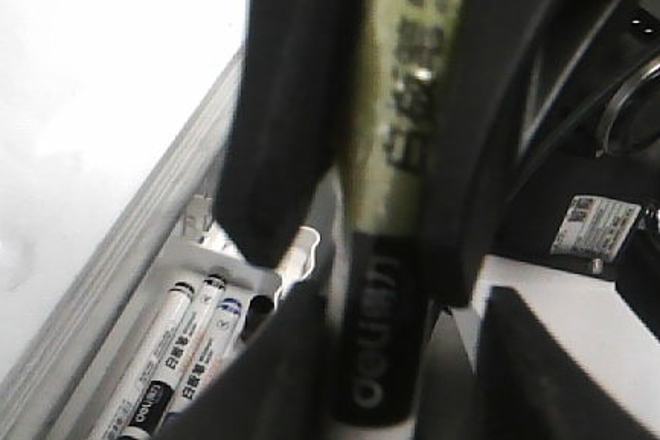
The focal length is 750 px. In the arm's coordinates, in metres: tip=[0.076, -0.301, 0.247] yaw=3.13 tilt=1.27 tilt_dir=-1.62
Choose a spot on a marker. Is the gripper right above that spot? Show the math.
Marker: at (407, 67)
Going straight down, the gripper lands at: (405, 339)
Offset right in the image ≈ -0.007 m
Offset up in the image ≈ 0.005 m
Image right, in the arm's axes = (cos(yaw), sin(yaw)) = (cos(3.13), sin(3.13)) = (-1.000, 0.012)
Image up, in the arm's axes = (-sin(yaw), cos(yaw)) = (-0.012, -1.000)
Move = offset right × image right + offset up × image up = -0.007 × (-1.000, 0.012) + 0.005 × (-0.012, -1.000) = (0.007, -0.005) m
Target = tip + move = (0.076, -0.301) + (0.007, -0.005) = (0.083, -0.306) m
Length of the move = √(0.007² + (-0.005)²) = 0.009 m
Lined up (within 0.02 m)? 0.009 < 0.02, so yes
